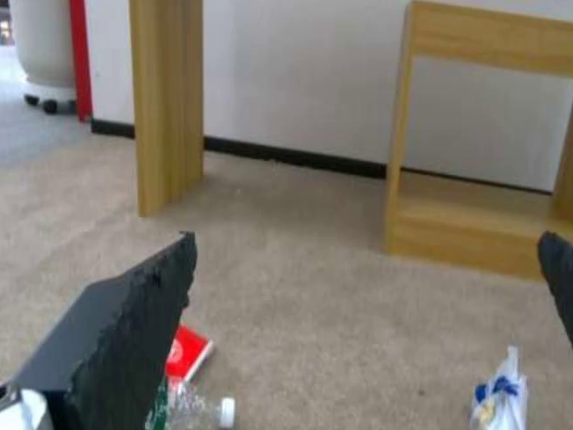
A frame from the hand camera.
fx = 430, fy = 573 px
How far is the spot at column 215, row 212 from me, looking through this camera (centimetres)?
126.7 centimetres.

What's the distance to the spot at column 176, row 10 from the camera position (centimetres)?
124.3 centimetres.

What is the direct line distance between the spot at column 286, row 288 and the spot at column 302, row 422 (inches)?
13.1 inches.

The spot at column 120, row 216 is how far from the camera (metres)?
1.193 metres.

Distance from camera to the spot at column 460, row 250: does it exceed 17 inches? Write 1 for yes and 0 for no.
1

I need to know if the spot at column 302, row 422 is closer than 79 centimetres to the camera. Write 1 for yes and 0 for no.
1

